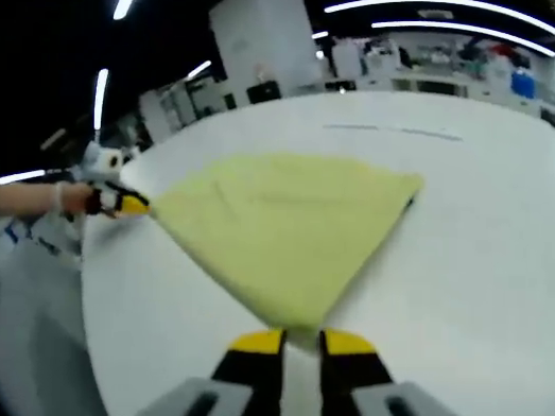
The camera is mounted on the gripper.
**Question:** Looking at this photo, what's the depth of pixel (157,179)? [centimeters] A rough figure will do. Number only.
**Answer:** 55

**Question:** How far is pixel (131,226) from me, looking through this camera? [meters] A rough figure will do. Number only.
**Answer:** 0.35

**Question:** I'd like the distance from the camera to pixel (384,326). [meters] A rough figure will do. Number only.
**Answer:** 0.11

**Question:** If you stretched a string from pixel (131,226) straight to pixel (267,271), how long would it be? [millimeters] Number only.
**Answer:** 320

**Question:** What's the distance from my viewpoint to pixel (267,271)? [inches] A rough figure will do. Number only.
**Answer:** 7

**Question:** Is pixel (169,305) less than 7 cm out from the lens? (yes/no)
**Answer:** no

